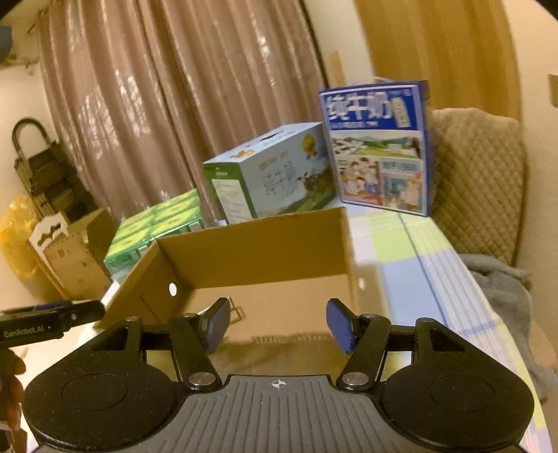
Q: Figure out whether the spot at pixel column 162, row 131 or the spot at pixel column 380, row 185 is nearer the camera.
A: The spot at pixel column 380, row 185.
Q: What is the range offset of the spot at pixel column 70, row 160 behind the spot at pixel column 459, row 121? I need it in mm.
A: 997 mm.
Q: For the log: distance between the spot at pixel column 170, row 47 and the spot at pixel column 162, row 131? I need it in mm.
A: 531 mm.
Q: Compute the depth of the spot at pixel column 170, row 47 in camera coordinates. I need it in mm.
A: 1071 mm.
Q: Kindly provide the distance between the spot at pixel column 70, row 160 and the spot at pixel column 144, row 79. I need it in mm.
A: 935 mm.
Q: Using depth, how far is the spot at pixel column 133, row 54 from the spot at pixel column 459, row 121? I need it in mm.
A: 1658 mm.
